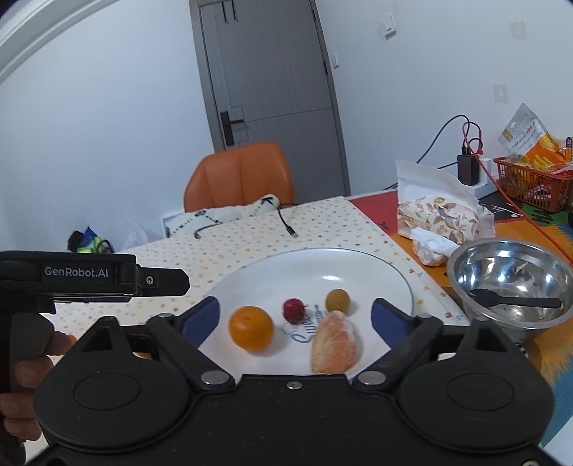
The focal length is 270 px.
Next: point <235, 123> or point <258, 279>, which is closer to the camera? Answer: point <258, 279>
How far back from the lens is point <282, 346>? (Unit: m) Just the number. Answer: 0.237
Estimate depth: point <150, 286>. (Unit: m) Just the number. Answer: 0.149
does point <119, 340> sit closer to the lens than point <293, 325> does
Answer yes or no. Answer: yes
How far away does point <254, 24> sit from the point where this was shot? (Unit: m) Just the number. Answer: 1.409
